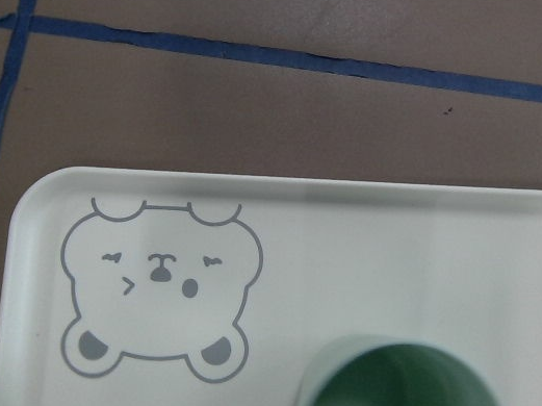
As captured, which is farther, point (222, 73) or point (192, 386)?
point (222, 73)

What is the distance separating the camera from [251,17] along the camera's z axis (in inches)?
10.55

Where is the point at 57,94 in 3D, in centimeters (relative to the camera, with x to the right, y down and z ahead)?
(-11.5, -5.9, 26.3)

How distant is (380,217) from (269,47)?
111 mm

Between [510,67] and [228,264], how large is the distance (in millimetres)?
191

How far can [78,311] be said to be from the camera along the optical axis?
0.246 m

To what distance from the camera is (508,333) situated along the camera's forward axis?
245 millimetres

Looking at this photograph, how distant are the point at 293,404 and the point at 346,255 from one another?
0.258 feet

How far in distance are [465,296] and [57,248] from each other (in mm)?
211

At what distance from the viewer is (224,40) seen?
266 mm

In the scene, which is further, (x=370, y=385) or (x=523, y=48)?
(x=523, y=48)

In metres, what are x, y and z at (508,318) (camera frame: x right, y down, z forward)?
(0.123, 0.060, 0.246)

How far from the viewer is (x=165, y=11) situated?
0.881ft

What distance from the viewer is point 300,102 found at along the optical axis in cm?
26.2

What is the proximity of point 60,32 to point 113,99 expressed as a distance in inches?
1.93

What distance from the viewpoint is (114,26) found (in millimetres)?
267

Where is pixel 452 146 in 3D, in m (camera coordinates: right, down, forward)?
(0.099, -0.031, 0.259)

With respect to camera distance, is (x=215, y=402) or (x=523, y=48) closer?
(x=215, y=402)

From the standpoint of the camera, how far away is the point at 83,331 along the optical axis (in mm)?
245

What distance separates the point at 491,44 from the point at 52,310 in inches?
10.83

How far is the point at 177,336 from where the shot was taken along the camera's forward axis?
0.246m
